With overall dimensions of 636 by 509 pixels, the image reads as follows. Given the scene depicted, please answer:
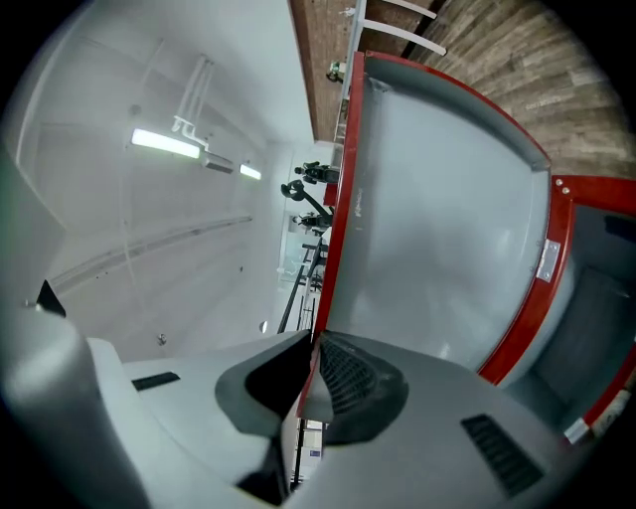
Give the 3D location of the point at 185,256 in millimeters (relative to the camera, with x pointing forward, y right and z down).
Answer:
(2636, -2839, -13)

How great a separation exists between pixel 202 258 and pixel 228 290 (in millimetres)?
1881

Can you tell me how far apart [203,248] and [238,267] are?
6.837 feet

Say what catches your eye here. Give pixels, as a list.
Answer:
- lid [438, 199]

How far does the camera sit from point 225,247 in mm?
4119

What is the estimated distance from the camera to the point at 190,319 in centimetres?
294.8

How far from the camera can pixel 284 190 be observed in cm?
111.6

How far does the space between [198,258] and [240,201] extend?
228.4cm

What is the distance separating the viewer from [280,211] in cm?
526.5

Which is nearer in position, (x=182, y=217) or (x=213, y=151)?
(x=213, y=151)

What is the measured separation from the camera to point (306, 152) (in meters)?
4.505

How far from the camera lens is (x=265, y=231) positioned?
5.539 m

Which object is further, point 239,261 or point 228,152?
point 239,261

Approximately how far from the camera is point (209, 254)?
3.457 meters

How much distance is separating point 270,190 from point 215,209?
227.7cm

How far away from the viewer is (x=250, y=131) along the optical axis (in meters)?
3.267

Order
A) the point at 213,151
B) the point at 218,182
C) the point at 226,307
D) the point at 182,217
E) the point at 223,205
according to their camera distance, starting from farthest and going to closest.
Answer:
the point at 226,307 → the point at 223,205 → the point at 218,182 → the point at 182,217 → the point at 213,151

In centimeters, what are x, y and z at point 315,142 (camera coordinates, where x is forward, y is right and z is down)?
(431.2, -5.6, -383.6)
